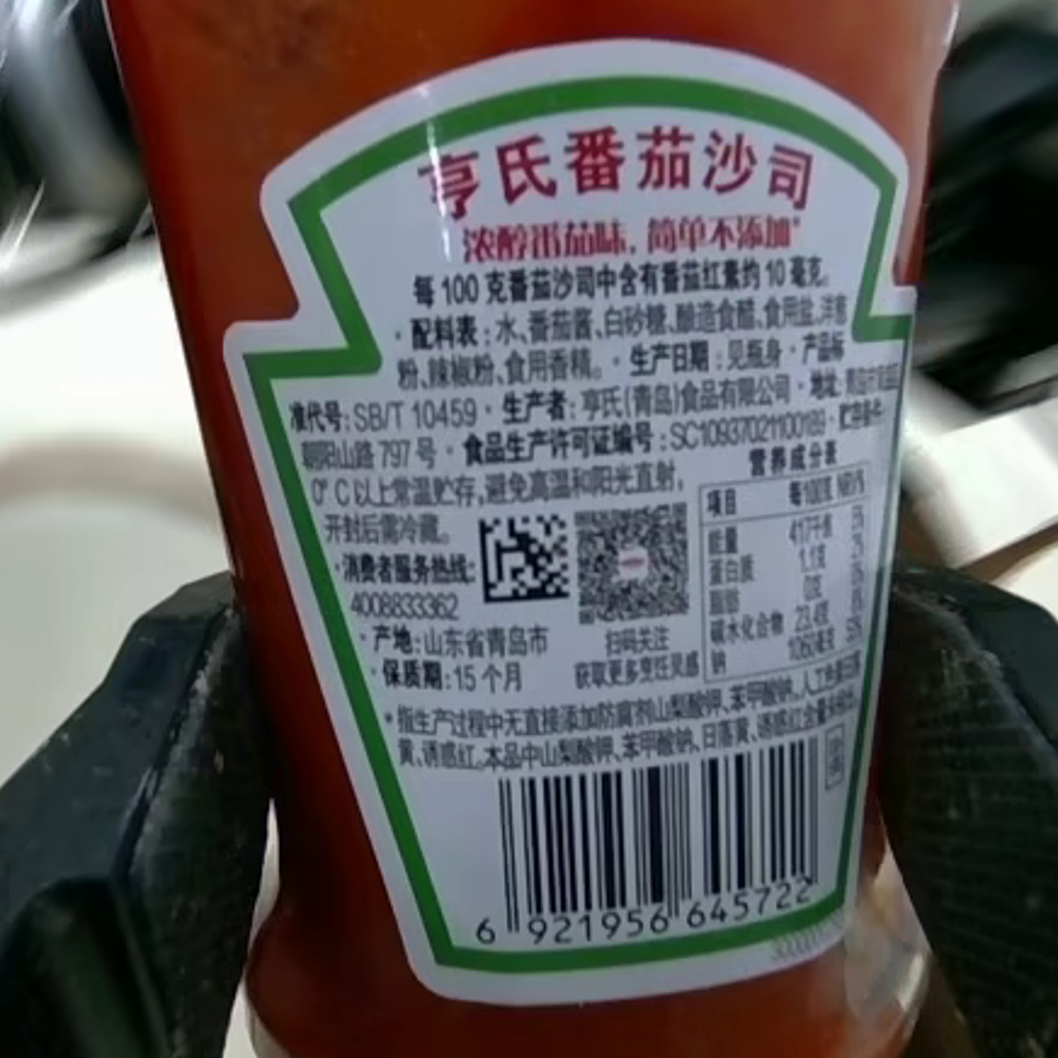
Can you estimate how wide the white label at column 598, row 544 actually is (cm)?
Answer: 4.6 cm
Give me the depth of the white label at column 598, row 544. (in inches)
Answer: 2.5 in
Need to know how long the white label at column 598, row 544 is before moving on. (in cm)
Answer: 6.6 cm
